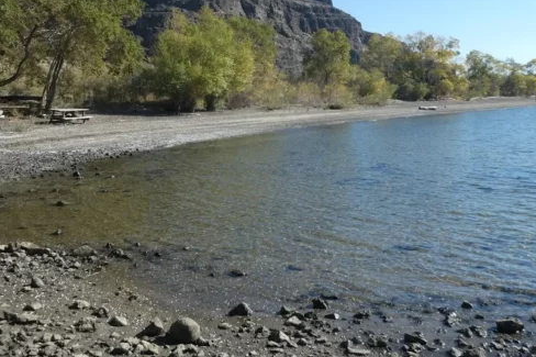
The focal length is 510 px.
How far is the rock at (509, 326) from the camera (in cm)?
626.6
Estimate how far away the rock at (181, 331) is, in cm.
560.0
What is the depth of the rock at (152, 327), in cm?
576.2
